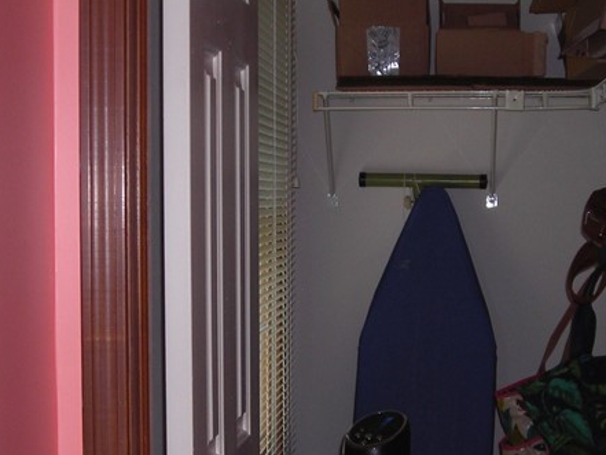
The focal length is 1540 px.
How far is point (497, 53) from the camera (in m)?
4.213
